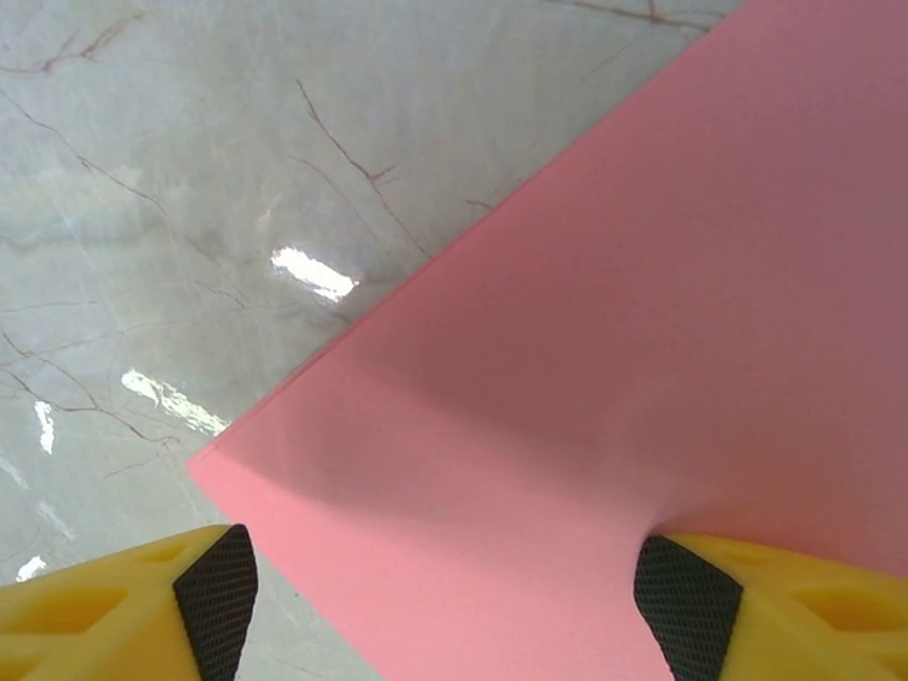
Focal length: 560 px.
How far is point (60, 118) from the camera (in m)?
0.089
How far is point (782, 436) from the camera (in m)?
0.075
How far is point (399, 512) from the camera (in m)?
0.101
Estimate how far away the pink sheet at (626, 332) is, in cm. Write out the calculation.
True size ≈ 6.7 cm
Edge pixels: (513, 195), (806, 551)
Size in the image = √((806 − 513)² + (551 − 195)²) = 461 px
Distance = focal length × true size / size in the image = 560 × 6.7 / 461 = 8.1 cm
